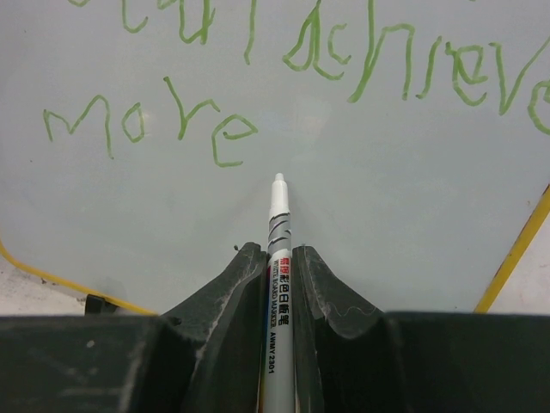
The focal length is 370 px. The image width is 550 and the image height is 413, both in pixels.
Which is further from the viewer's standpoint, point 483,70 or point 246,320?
point 483,70

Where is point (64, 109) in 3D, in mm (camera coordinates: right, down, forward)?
(-125, -58, 225)

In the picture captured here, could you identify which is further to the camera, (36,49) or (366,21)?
(36,49)

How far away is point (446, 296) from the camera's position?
208 millimetres

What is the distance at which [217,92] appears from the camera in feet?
0.63

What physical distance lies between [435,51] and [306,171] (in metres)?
0.08

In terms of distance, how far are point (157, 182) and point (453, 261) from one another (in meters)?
0.17

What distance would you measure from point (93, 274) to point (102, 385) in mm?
292

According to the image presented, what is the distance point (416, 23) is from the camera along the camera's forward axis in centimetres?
15.3

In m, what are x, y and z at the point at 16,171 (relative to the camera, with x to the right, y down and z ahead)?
(-0.177, -0.024, 0.259)

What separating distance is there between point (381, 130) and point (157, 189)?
0.448ft

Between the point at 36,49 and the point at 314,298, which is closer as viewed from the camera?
the point at 314,298

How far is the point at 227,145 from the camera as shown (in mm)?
203

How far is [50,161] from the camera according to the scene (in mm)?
247

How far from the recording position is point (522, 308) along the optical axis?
319 millimetres

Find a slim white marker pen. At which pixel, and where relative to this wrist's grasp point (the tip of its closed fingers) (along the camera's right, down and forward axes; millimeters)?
[277, 215], offset (0, -14, 13)

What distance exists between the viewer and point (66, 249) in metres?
0.28

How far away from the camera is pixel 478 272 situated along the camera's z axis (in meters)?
0.20
